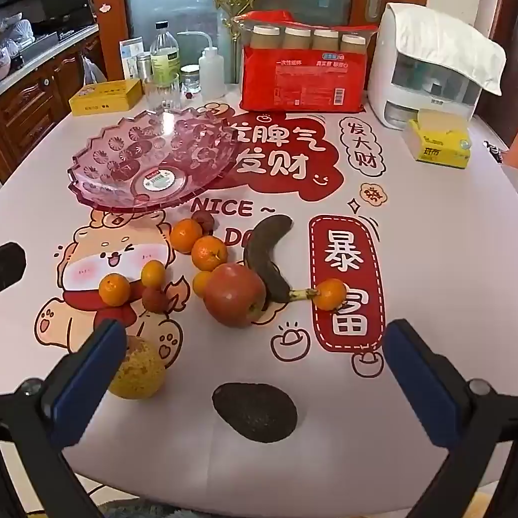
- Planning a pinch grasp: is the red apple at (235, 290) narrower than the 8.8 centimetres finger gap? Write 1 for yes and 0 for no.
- 1
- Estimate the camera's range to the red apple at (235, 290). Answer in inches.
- roughly 11.8 inches
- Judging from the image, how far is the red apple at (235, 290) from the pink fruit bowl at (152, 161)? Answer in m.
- roughly 0.333 metres
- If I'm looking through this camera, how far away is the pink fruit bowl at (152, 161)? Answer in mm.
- roughly 522 millimetres
